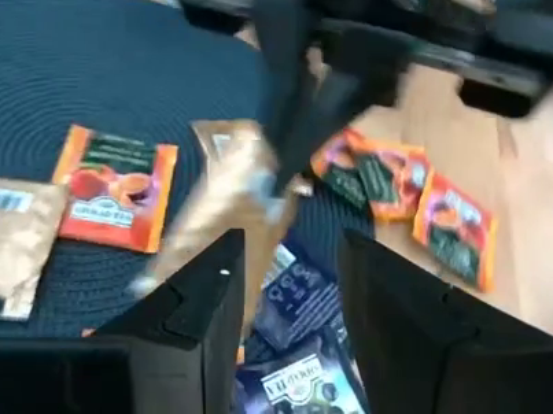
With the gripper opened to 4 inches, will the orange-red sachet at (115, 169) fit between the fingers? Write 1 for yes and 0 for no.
1

